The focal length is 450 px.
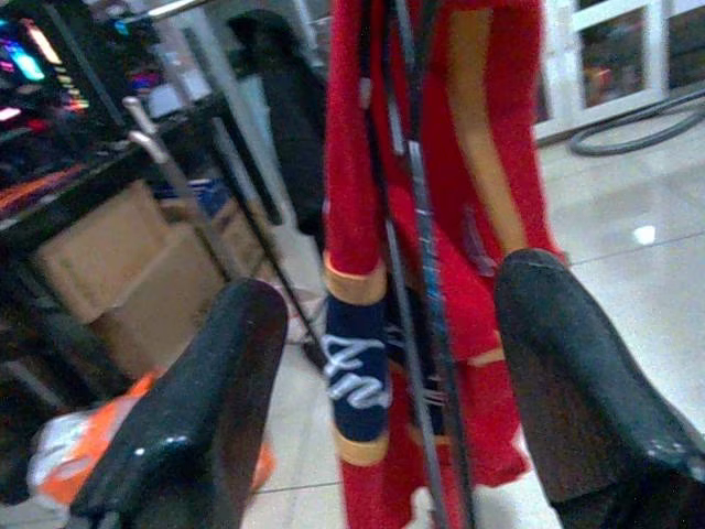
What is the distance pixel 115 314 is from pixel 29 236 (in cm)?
23.9

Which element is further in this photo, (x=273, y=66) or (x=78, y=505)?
(x=273, y=66)

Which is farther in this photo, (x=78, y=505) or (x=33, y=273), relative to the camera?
(x=33, y=273)

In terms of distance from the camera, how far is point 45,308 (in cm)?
94.4

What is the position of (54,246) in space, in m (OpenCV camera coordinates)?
(-0.665, -0.037, 0.987)

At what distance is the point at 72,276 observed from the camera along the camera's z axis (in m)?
1.00

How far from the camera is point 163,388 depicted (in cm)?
6.4

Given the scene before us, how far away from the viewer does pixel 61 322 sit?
963mm

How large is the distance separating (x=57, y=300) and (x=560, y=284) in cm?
112.3

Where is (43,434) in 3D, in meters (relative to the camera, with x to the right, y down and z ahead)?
(-0.746, 0.408, 1.068)

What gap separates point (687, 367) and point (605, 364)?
1025 mm

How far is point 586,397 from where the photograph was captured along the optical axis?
0.06 meters

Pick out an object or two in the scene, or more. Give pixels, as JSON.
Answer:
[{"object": "red garment", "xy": [441, 164]}]

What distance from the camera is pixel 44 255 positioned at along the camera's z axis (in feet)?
3.16

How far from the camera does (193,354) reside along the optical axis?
2.78 inches

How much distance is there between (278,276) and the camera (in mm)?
984

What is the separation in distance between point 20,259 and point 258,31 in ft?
2.18
